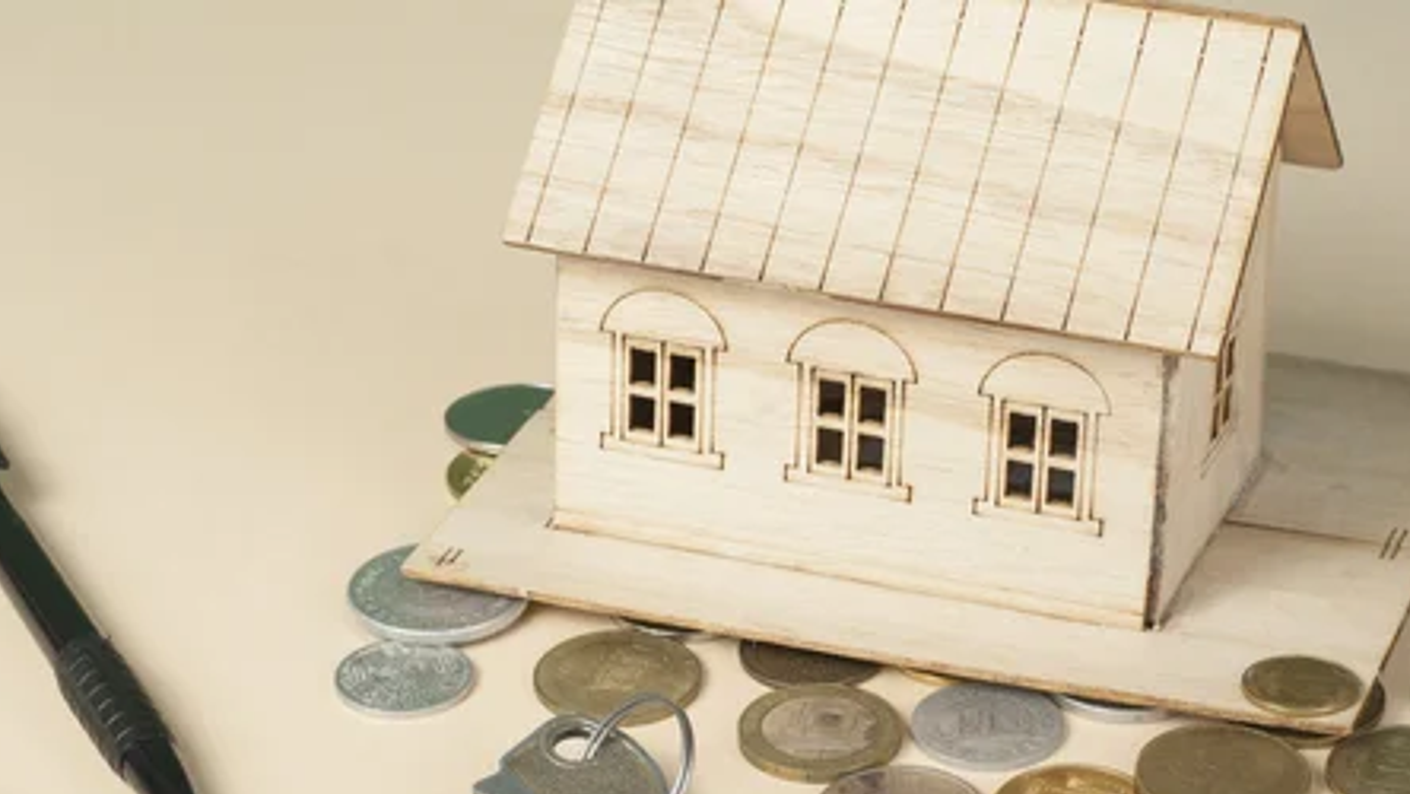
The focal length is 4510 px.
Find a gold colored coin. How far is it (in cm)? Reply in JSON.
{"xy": [1221, 779], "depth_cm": 65.4}
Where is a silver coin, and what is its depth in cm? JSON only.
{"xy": [427, 605], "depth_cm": 70.4}
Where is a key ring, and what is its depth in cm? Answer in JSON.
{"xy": [678, 776], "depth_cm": 66.2}
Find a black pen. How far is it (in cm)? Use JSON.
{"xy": [39, 585], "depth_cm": 70.1}
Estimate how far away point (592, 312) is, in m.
0.694
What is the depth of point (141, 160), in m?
0.889
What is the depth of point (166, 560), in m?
0.726
